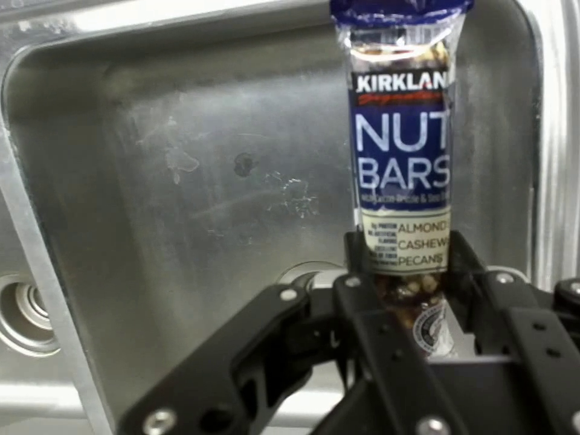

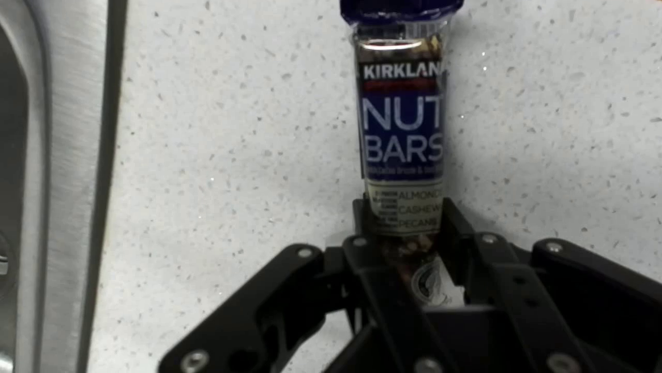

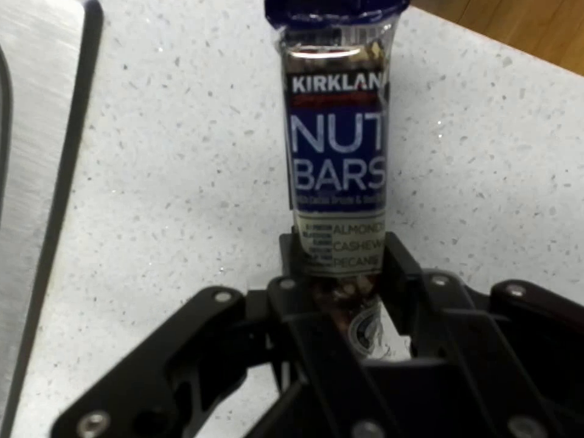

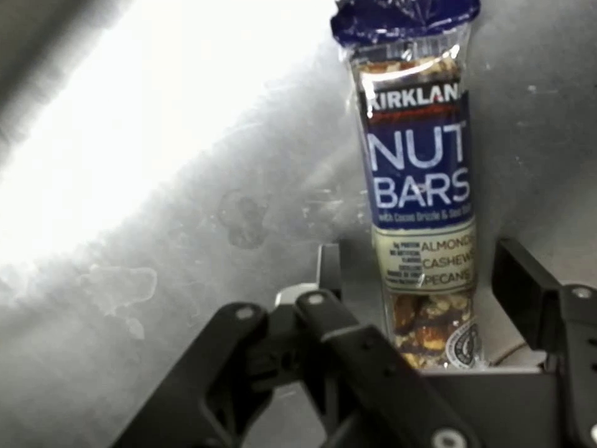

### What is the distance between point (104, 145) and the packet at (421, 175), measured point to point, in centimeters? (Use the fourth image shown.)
12 cm

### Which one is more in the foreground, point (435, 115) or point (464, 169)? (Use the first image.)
point (435, 115)

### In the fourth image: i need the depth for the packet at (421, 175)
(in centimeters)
14 cm

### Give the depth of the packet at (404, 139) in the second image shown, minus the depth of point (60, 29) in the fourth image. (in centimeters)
-2 cm

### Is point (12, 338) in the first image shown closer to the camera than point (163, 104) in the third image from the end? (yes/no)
no

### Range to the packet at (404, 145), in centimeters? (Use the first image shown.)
14 cm

